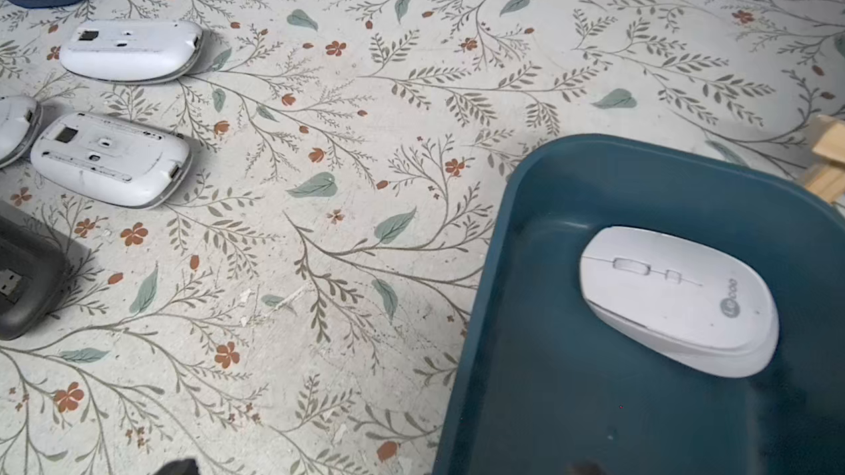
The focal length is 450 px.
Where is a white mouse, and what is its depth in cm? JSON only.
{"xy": [682, 297], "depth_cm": 22.4}
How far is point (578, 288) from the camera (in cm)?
26.0
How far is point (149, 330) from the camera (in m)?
0.27
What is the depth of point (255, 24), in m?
0.39
